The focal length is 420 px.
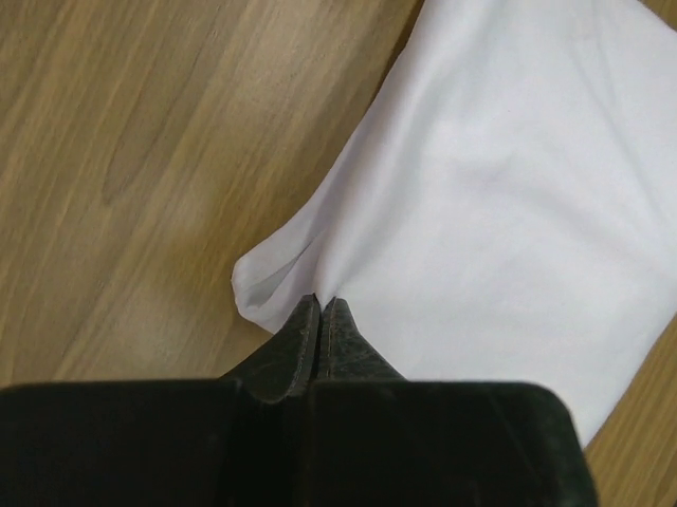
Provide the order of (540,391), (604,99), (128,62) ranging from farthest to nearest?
(604,99) > (128,62) > (540,391)

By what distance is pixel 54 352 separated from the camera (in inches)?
6.74

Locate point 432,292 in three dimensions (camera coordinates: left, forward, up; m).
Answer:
(-0.040, 0.182, -0.014)

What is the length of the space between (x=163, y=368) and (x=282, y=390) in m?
0.137

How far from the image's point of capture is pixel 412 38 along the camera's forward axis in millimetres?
167

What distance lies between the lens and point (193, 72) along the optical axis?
0.549ft

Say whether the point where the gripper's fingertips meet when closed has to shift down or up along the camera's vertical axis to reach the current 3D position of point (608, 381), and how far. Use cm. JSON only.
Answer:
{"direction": "down", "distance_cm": 4.6}

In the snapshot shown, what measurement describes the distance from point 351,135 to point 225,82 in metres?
0.058

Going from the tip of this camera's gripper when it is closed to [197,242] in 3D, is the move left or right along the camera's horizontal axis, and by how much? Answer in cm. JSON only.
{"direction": "left", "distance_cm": 5.6}

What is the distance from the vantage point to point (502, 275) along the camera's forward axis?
0.618 feet

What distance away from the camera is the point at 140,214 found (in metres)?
0.171

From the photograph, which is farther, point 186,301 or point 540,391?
point 186,301

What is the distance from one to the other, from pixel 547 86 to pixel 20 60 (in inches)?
8.32

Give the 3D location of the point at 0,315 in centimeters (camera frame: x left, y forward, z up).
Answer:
(13.7, 16.4, -2.2)

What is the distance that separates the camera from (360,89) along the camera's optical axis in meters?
0.185

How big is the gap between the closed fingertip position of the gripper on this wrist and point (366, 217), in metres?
0.038

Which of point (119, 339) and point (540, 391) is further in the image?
point (119, 339)

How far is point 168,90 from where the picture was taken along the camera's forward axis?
0.166 meters

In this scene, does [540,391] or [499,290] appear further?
[499,290]

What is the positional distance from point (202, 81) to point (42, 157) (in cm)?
6.9

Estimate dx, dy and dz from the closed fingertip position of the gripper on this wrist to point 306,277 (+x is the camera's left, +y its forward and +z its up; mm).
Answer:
(9, 28, 9)

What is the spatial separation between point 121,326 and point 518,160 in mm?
186

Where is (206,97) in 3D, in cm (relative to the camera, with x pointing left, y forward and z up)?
(5.6, 17.0, 6.7)

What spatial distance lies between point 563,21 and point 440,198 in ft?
0.313

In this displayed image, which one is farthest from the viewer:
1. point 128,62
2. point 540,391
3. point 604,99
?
point 604,99

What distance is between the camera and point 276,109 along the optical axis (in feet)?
0.583

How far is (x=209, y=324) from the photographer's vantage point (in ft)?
0.608
